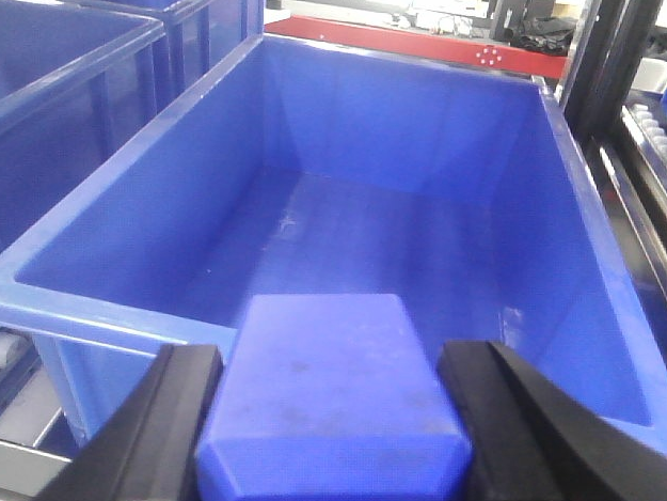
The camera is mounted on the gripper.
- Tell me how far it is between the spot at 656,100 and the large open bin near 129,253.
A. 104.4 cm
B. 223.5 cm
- A.
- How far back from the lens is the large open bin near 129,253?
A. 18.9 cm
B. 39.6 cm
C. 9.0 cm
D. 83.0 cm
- B.
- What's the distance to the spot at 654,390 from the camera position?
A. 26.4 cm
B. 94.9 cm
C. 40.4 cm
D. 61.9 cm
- A.
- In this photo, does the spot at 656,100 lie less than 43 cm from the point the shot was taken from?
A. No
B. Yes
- A.
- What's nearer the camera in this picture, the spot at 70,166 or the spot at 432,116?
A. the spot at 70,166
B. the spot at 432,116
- A.
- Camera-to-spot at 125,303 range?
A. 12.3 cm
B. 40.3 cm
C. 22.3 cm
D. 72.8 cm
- B.
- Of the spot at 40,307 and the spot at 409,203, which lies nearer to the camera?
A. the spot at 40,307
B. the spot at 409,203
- A.
